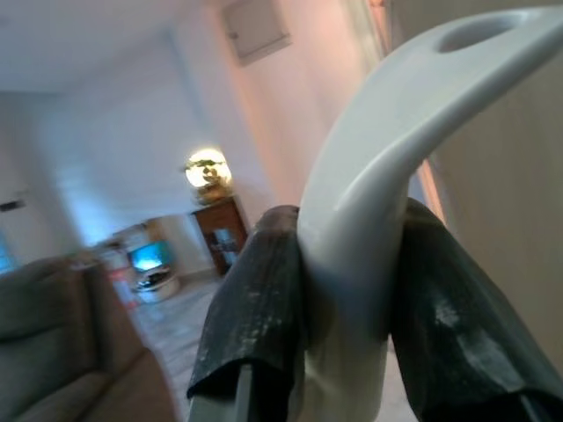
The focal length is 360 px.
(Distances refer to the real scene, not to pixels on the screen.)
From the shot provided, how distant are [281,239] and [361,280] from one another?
0.056 ft

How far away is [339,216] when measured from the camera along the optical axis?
0.061m

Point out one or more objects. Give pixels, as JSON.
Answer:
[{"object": "curved white dustpan handle", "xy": [387, 149]}]

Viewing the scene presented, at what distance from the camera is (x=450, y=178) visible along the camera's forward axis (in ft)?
2.595

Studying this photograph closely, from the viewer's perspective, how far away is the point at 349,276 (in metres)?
0.065

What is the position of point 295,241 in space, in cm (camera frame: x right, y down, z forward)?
(0.3, 0.7, 7.0)

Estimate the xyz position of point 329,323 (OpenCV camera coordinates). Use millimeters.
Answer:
(10, 24, 73)

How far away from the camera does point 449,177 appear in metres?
0.790

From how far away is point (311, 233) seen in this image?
6.6 centimetres

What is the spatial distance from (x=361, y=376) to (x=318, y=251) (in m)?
0.037

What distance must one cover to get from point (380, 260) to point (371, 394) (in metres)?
0.049

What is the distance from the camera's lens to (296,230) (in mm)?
72

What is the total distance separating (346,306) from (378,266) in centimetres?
1.1

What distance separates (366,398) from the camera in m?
0.092

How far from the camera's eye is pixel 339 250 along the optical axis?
0.063 m
